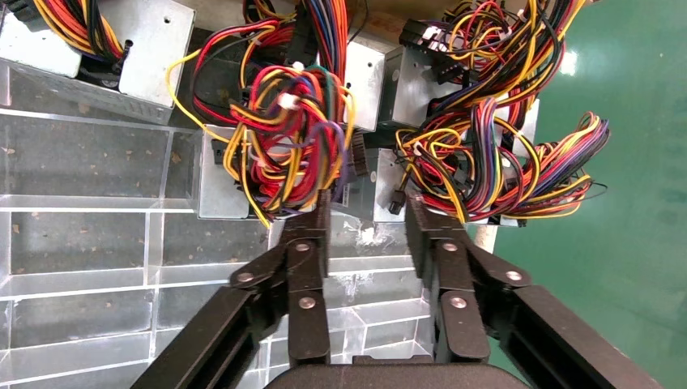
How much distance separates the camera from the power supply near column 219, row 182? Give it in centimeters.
Around 28.5 centimeters.

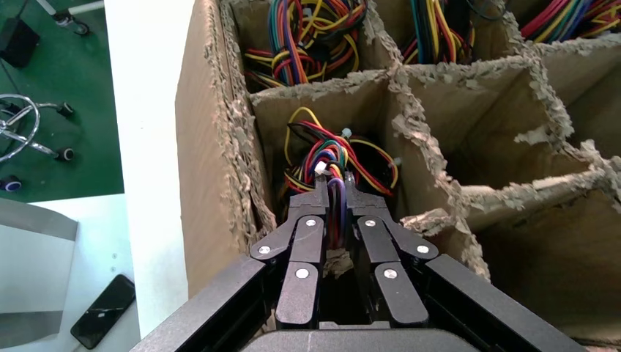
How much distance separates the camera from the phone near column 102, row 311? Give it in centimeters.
Around 78.7 centimeters.

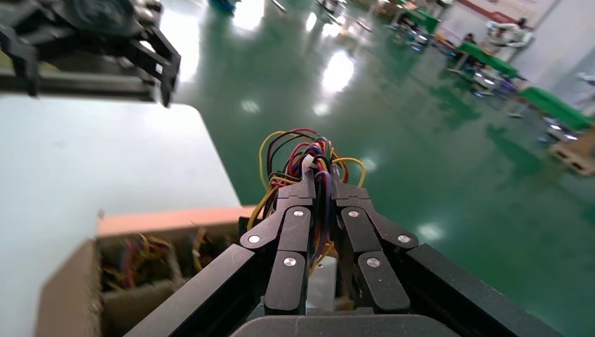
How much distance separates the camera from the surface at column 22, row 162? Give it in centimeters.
Around 73.7 centimeters.

